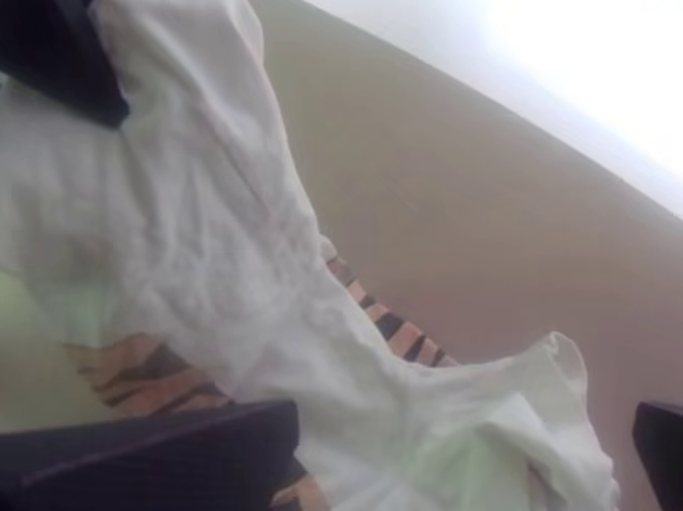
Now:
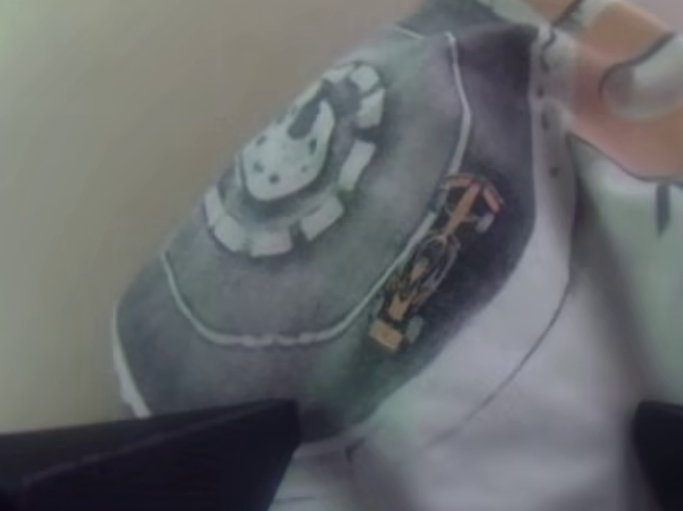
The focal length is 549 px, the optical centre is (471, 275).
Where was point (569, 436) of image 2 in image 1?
out of view
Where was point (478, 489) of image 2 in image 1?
out of view
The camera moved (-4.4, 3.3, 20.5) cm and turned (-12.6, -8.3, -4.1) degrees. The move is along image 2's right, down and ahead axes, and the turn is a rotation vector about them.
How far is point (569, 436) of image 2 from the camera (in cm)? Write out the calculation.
Same point in image 1: out of view, so can't triangulate
Depth by eye ≈ 10.2 cm
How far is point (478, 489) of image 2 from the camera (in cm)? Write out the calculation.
Same point in image 1: out of view, so can't triangulate
Depth by eye ≈ 9.8 cm
